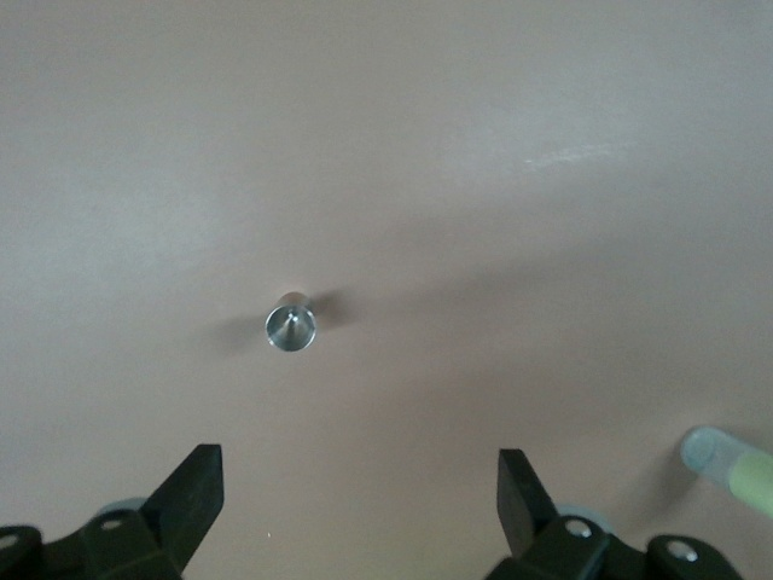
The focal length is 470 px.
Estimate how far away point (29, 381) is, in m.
0.533
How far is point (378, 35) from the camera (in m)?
0.544
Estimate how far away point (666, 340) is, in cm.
67.3
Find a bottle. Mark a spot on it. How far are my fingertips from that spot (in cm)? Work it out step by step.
Where the fingertips would meet: at (360, 472), depth: about 16.4 cm
Bottle: at (731, 465), depth: about 63.0 cm
Ahead = object depth - fingertip depth = 63.0 - 16.4 = 46.6 cm
Right of the fingertips: about 47.4 cm
Down from the fingertips: about 17.0 cm
Straight-line distance = sqrt(ahead^2 + right^2 + down^2) = sqrt(46.6^2 + 47.4^2 + 17.0^2) = 68.6 cm
